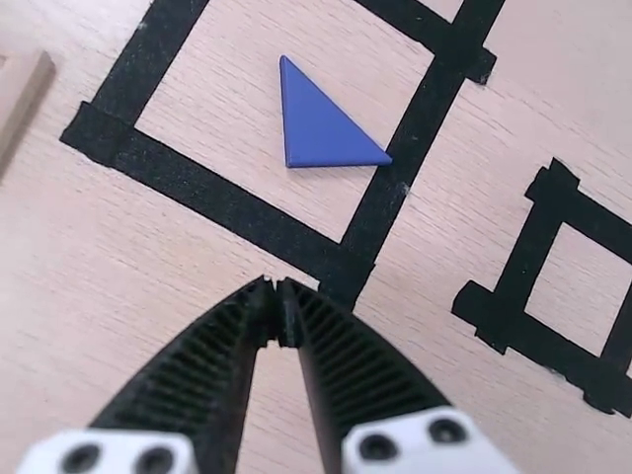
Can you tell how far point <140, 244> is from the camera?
18.3 centimeters

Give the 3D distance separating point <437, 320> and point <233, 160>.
11.8 centimeters

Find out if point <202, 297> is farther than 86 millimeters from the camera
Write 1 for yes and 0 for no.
1

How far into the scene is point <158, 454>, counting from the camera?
7.4 centimeters

